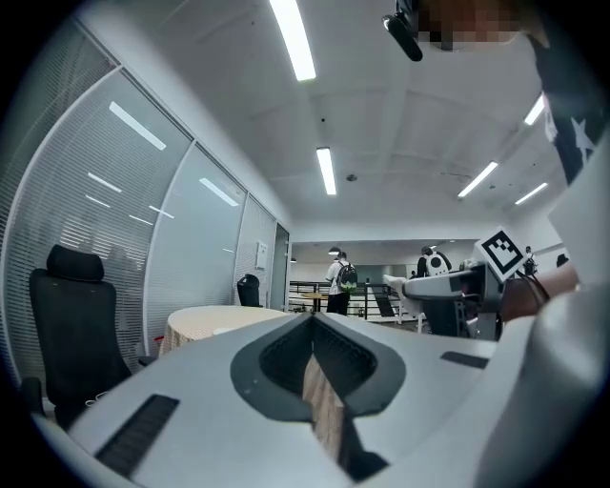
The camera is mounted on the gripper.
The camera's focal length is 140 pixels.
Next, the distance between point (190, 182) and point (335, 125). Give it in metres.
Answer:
2.48 meters
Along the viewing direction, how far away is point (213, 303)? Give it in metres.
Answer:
1.40 meters
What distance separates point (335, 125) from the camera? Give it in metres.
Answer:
2.14 meters
